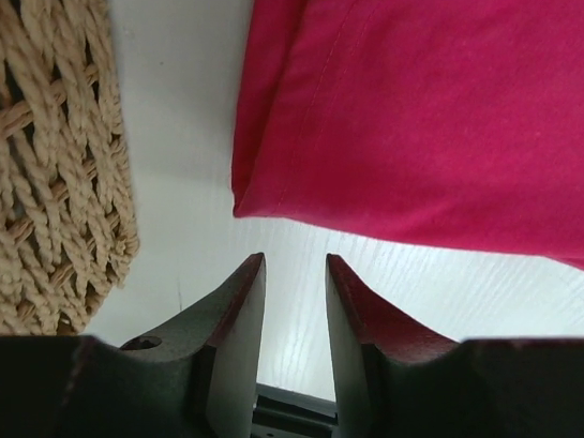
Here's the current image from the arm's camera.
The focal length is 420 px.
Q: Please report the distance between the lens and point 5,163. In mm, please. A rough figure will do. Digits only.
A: 109
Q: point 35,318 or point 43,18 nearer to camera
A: point 43,18
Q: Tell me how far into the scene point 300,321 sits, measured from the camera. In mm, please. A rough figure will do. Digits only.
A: 243
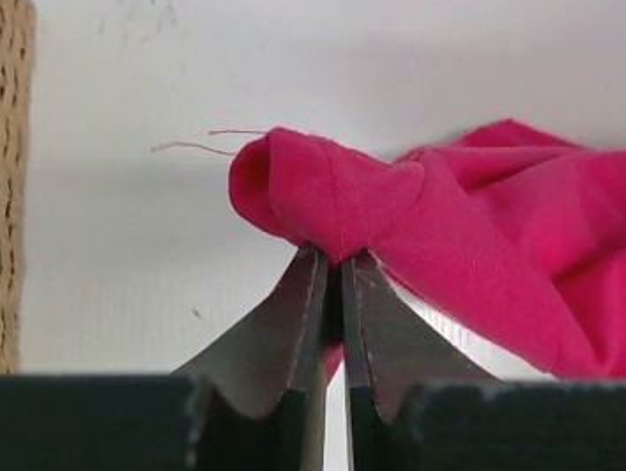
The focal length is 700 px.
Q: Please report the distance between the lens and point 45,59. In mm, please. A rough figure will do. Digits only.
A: 440
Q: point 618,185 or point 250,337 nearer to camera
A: point 250,337
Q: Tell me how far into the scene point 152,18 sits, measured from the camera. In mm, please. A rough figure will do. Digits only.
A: 444
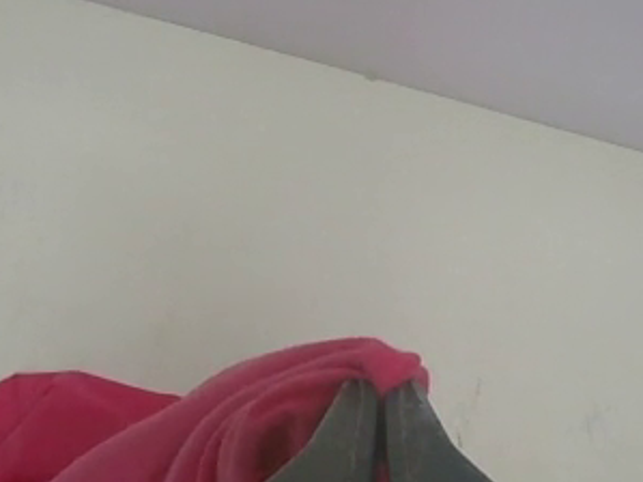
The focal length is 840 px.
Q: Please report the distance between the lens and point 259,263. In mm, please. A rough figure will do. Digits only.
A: 615
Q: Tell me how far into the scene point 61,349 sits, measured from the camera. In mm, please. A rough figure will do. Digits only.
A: 565
